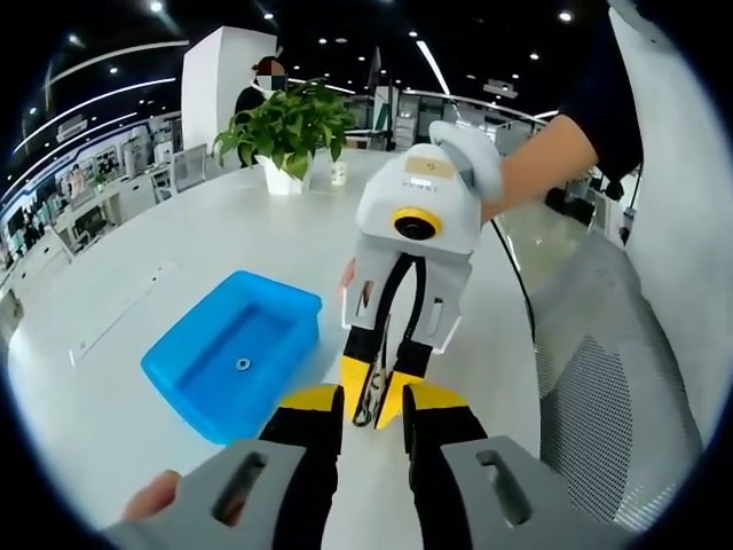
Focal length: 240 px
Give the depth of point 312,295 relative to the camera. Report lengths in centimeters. 23.1 centimeters
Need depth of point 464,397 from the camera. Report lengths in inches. 7.9 inches
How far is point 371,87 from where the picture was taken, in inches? 56.5 inches
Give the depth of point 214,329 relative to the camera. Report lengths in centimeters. 22.7 centimeters
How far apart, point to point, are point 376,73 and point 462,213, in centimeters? 188.8 centimeters
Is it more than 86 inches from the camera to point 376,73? No
